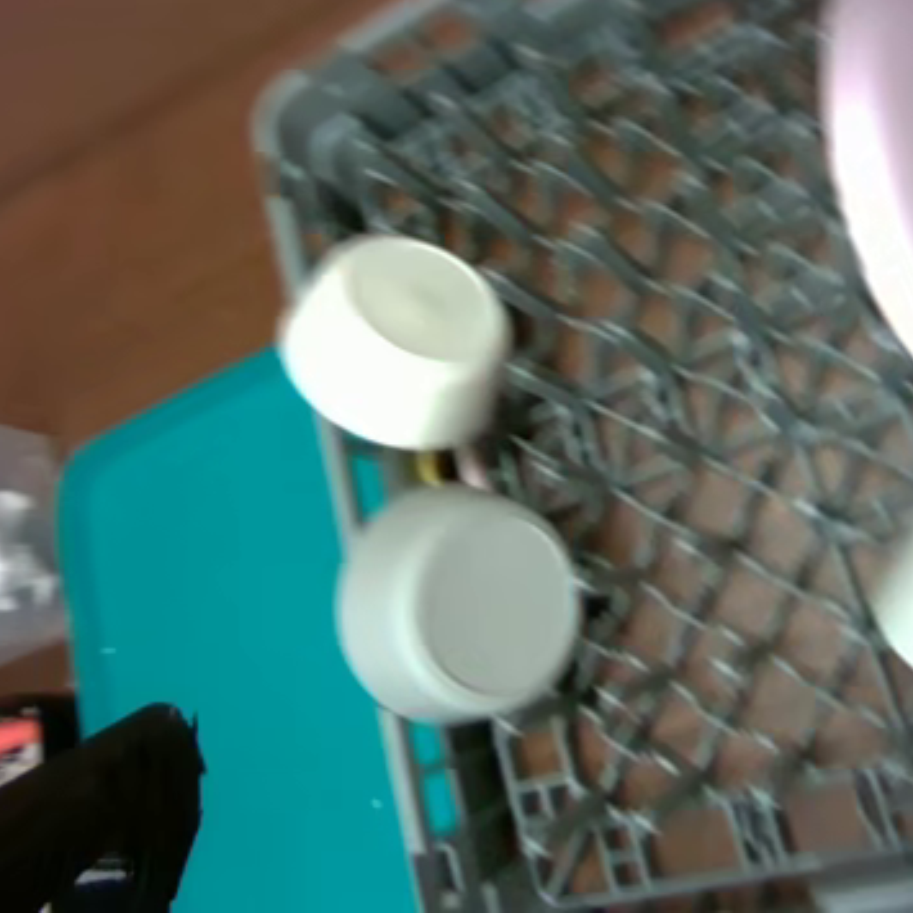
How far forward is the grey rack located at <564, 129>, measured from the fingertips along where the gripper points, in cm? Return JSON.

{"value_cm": 44.6}

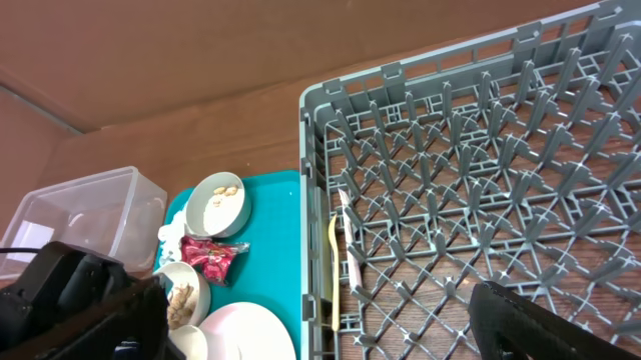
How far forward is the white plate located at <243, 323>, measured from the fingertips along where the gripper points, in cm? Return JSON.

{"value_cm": 27.3}

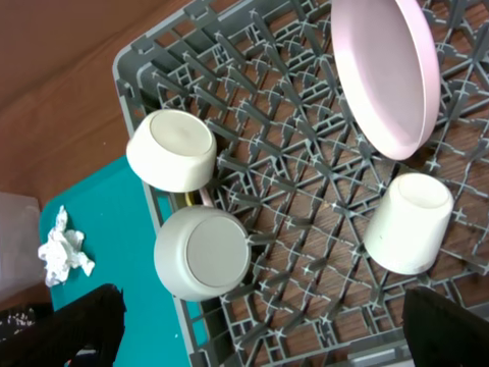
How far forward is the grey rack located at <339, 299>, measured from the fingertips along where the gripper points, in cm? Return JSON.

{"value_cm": 23.3}

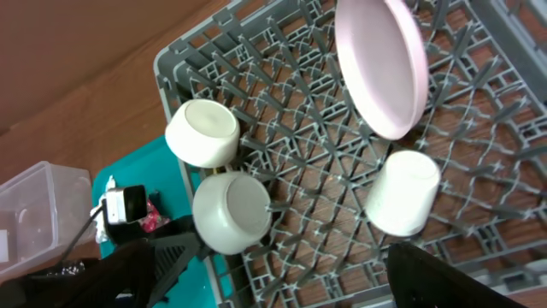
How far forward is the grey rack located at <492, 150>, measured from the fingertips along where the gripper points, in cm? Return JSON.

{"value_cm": 25.2}

